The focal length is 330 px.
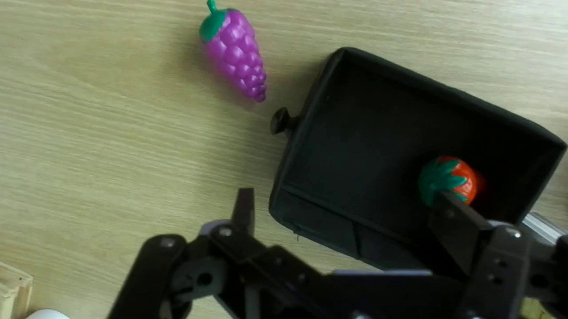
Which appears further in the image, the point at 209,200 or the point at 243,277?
the point at 209,200

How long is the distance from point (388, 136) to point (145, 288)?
24.7 centimetres

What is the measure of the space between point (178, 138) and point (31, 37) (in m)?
0.163

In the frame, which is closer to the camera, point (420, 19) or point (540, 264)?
point (540, 264)

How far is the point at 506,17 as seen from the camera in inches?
10.18

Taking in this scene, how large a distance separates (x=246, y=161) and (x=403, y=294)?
0.792 ft

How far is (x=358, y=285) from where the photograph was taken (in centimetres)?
8.9

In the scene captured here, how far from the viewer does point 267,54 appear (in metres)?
0.287

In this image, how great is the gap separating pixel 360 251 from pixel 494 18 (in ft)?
0.704

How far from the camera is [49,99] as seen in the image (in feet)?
1.049

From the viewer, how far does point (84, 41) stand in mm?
300

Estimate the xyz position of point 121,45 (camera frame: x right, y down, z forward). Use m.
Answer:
(-0.148, -0.106, 0.298)

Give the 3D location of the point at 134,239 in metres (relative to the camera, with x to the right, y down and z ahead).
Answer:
(-0.162, 0.086, 0.353)

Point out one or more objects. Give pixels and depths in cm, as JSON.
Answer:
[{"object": "strawberry plush", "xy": [452, 178], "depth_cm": 24.9}, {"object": "grape", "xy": [239, 58], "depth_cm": 24.9}]

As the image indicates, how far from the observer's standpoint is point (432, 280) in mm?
94

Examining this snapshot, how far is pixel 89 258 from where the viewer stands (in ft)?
1.198

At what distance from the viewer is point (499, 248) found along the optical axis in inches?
3.93

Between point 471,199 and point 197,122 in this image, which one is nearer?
point 471,199
